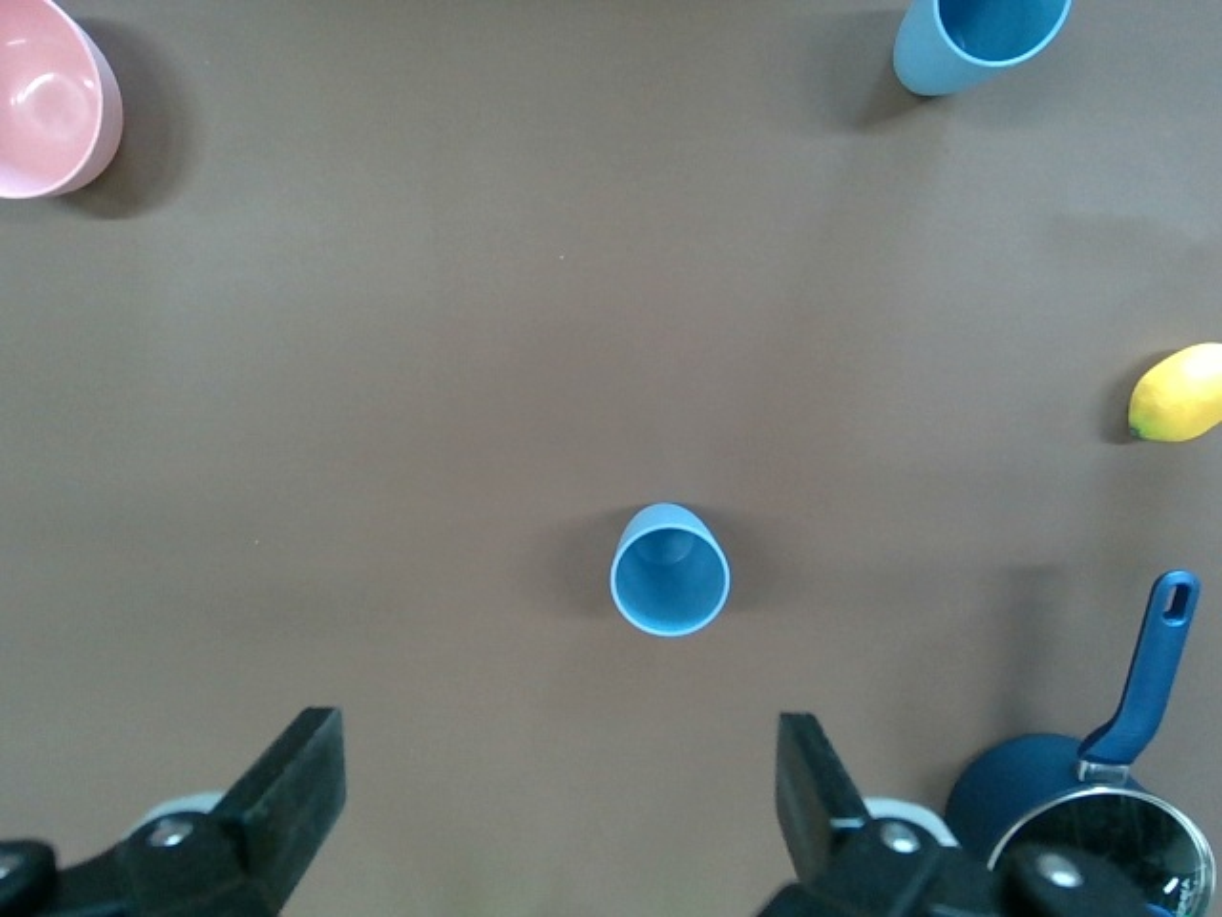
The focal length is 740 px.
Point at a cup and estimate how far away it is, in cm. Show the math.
Location: (940, 42)
Edge pixels: (894, 47), (1045, 47)
Size in the image = 1045 - 894 = 151 px
Real size ≈ 9.7 cm
Depth = focal length × real size / size in the image = 740 × 9.7 / 151 = 47.5 cm
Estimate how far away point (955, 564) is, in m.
0.588
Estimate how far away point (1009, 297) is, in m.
0.547
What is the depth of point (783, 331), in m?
0.556
